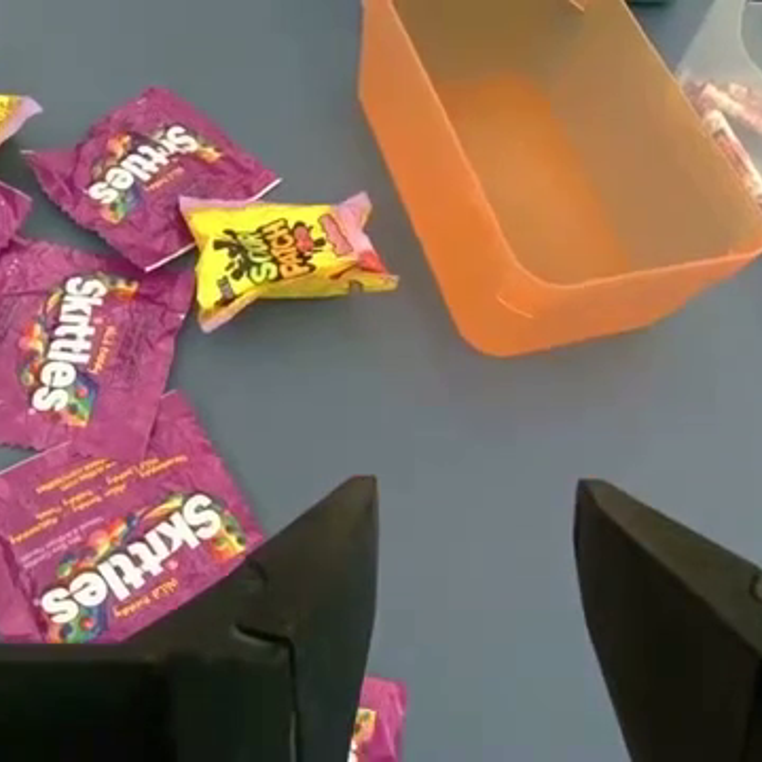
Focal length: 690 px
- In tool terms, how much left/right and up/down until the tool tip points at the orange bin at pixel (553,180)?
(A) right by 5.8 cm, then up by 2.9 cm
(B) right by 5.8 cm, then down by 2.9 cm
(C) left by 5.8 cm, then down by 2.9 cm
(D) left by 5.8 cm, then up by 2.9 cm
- A
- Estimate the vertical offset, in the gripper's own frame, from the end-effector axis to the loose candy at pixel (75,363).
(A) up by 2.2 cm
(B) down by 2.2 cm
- B
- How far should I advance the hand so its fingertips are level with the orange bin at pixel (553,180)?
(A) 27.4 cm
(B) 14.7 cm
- A
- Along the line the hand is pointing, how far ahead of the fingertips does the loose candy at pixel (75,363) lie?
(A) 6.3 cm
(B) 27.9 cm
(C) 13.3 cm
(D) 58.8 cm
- C
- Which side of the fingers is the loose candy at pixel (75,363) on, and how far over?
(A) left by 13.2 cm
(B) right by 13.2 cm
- A
